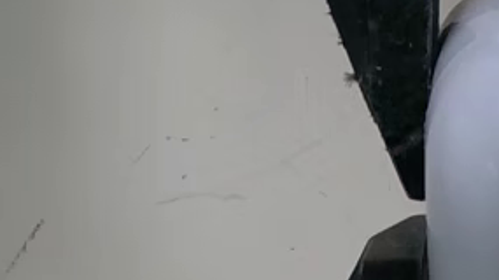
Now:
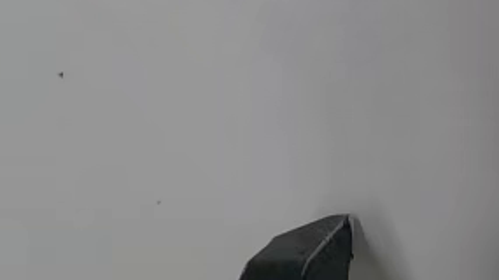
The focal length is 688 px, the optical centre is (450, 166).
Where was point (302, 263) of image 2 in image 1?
on the gripper
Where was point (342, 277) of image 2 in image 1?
on the gripper
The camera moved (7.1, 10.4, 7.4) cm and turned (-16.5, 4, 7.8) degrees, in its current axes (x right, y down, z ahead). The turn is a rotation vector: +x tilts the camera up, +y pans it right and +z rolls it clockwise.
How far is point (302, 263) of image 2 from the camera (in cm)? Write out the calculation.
In image 1: it moves with the camera, so can't triangulate
Estimated depth ~ 7.8 cm
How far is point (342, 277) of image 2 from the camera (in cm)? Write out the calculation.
In image 1: it moves with the camera, so can't triangulate
Estimated depth ~ 9.5 cm
